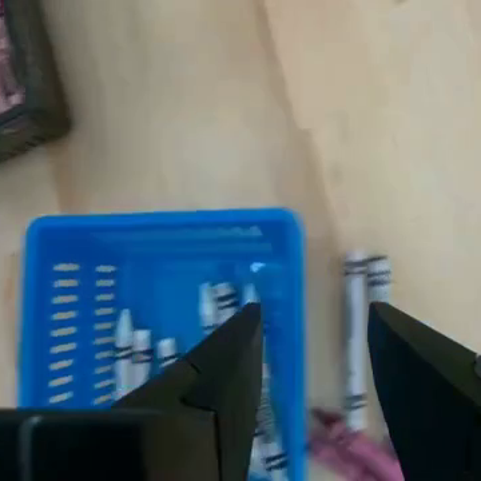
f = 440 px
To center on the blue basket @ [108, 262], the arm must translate left.
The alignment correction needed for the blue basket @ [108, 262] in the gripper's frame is 9.1 centimeters left and 2.5 centimeters down.
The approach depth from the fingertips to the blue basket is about 9.4 centimeters.
